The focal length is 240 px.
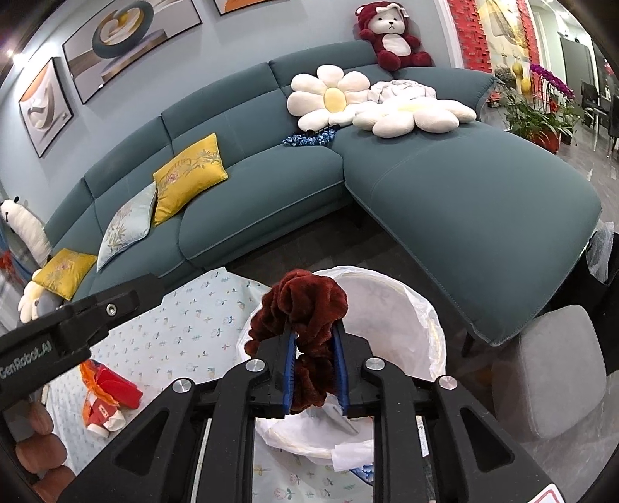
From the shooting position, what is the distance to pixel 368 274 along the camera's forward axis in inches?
12.94

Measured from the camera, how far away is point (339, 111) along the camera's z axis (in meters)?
1.12

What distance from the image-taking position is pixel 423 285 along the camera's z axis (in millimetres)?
808

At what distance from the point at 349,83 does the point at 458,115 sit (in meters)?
0.71

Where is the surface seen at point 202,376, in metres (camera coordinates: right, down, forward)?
(-0.170, 0.182, 0.317)

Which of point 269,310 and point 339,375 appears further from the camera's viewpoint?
point 269,310

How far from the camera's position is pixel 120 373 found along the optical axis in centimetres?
36.3

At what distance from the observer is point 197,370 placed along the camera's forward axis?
32.7cm

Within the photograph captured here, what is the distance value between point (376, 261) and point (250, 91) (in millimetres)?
1174

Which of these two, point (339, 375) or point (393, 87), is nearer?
point (339, 375)

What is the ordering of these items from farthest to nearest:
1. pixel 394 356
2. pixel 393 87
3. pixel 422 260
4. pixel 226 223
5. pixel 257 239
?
pixel 393 87, pixel 257 239, pixel 226 223, pixel 422 260, pixel 394 356

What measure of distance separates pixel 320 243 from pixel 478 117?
3.424ft

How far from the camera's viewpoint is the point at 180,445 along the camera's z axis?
0.04 meters

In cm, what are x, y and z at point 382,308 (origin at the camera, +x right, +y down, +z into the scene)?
(10.9, 7.4, 35.2)

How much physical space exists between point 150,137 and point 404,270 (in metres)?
1.54

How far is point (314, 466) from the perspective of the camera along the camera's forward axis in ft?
0.83

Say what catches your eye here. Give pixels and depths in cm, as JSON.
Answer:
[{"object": "dark red scrunchie", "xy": [300, 306], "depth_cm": 10.2}, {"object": "white-lined trash bin", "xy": [420, 321], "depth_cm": 25.7}]

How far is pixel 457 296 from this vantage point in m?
0.41
